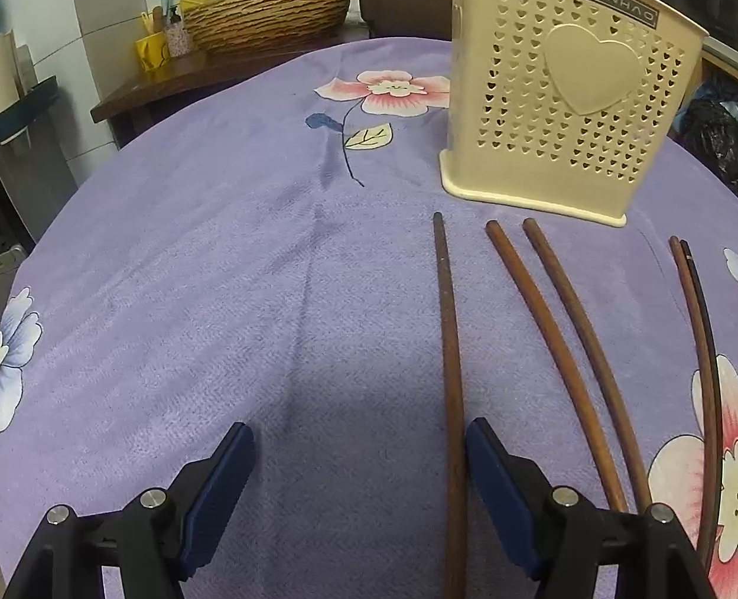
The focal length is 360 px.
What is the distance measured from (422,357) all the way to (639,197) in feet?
0.812

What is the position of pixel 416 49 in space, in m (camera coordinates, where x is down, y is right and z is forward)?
(-0.356, 0.068, 0.421)

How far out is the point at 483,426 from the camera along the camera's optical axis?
10.6 cm

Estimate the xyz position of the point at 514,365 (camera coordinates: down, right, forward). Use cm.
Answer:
(2.6, 5.9, 13.6)

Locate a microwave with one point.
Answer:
(708, 0)

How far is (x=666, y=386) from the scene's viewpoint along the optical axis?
12.6 cm

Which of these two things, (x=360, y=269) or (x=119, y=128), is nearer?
(x=360, y=269)

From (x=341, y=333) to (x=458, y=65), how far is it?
150mm

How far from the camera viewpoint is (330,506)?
10.2cm

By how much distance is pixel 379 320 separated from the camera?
5.84 inches

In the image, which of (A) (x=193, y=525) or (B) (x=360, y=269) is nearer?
(A) (x=193, y=525)

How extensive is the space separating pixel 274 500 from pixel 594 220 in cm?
23.5

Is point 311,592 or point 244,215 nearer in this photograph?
point 311,592

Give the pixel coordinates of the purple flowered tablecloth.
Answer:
[218, 289]

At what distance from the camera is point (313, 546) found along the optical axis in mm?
93

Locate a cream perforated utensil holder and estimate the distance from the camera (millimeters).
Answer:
[566, 106], 150 millimeters

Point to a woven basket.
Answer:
[265, 12]

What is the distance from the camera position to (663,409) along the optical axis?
0.119m

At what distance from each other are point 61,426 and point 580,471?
218 millimetres

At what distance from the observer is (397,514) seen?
10.1cm

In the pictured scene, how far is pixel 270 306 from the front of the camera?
5.99 inches
